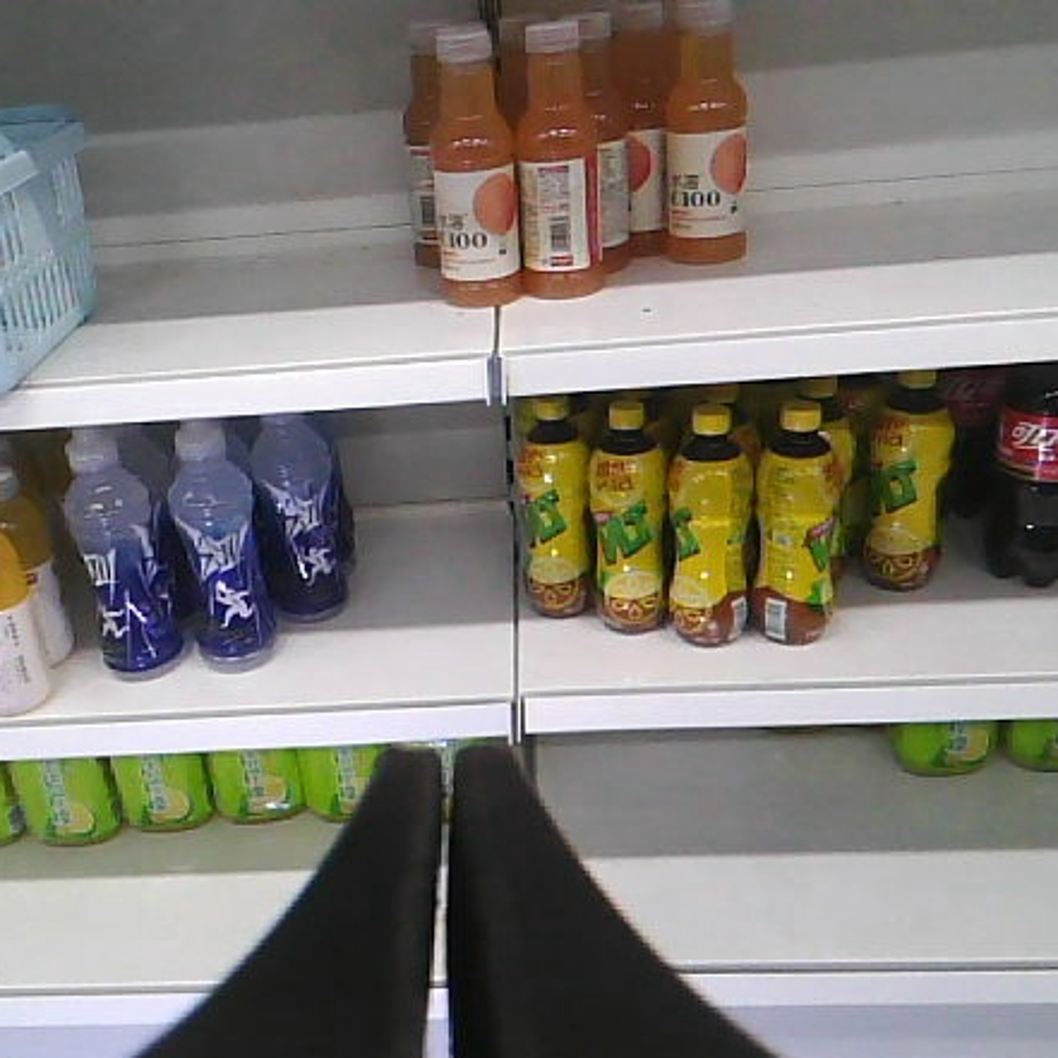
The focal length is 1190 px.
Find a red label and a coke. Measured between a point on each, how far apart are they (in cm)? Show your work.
Red label: at (1054, 449), depth: about 98.2 cm
Coke: at (1054, 401), depth: about 97.5 cm
Offset in the image plane: about 3.9 cm
Depth offset = 98.2 - 97.5 = 0.7 cm
Distance = sqrt(offset in the image plane^2 + depth offset^2) = sqrt(3.9^2 + 0.7^2) = 4.0 cm
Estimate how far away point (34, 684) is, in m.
1.018
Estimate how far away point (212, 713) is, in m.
1.003
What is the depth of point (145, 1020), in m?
1.071
